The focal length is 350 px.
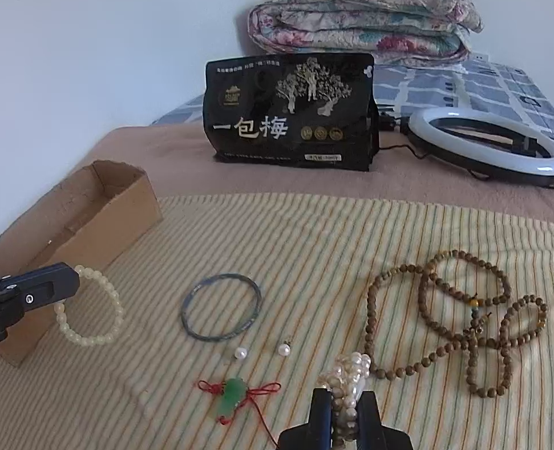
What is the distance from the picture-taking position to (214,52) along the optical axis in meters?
1.048

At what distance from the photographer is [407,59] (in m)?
0.992

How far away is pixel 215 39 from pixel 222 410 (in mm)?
1127

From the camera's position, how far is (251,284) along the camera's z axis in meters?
0.294

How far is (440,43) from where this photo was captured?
91.9 centimetres

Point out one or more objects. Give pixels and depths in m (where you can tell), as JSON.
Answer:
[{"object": "box", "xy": [105, 212], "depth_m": 0.338}, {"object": "pearl bracelet", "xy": [351, 373]}]

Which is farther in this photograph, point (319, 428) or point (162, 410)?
point (162, 410)

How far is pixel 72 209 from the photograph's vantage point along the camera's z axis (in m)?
0.457

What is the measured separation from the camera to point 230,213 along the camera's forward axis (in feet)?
1.283

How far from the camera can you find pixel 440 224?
0.318 metres

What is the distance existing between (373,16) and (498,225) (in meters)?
0.934

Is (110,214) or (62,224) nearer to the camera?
(110,214)

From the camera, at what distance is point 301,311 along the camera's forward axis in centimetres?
26.0

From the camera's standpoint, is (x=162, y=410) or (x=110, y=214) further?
(x=110, y=214)

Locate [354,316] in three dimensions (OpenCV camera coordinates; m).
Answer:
(0.056, 0.067, 0.248)

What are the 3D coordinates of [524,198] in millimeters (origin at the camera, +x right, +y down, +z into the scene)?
(287, -47, 344)

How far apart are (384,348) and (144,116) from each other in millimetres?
854

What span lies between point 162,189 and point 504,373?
456 mm
